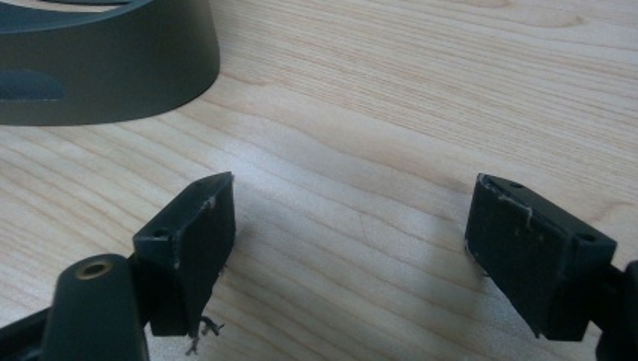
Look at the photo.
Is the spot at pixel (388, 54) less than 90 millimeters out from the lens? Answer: No
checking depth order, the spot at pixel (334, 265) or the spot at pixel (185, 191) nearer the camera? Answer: The spot at pixel (185, 191)
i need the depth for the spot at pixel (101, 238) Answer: 144 millimeters
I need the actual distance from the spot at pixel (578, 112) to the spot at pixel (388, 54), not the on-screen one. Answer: 103 millimeters
